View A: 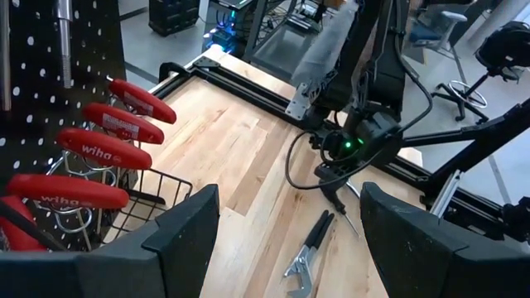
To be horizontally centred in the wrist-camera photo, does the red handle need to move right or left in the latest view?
right

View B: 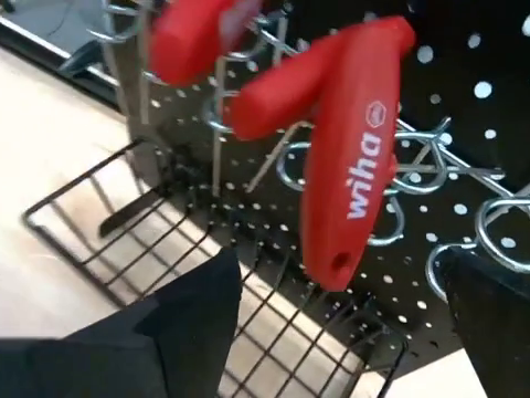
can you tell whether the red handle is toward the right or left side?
right

